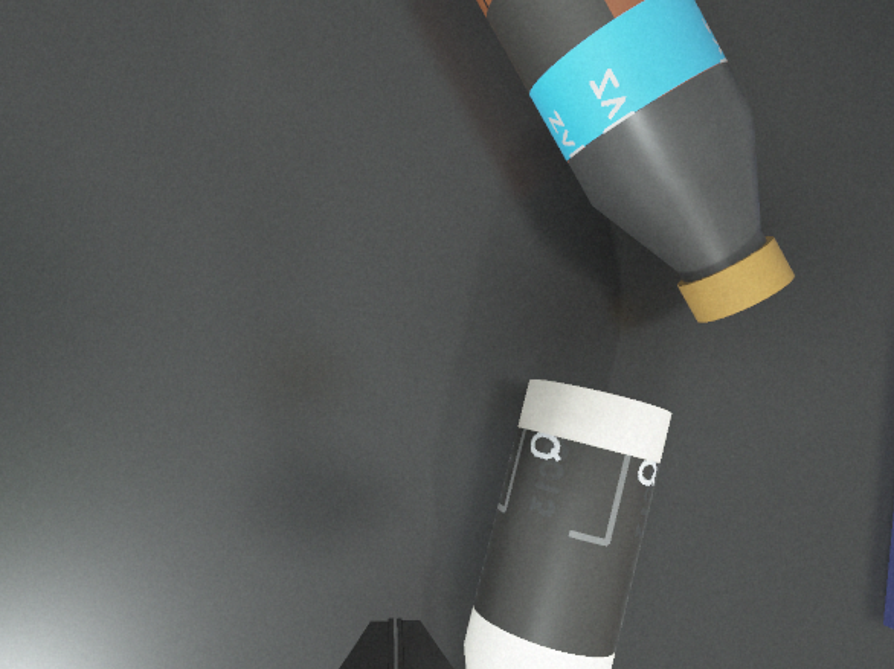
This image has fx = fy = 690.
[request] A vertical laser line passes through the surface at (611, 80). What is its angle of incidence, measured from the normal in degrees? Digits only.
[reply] 39
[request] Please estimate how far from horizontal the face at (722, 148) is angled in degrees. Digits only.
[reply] 22
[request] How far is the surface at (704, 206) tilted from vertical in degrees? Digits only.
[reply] 56
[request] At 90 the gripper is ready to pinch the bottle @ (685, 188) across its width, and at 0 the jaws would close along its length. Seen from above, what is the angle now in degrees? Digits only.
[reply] 60
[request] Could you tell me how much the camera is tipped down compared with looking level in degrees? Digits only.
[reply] 78
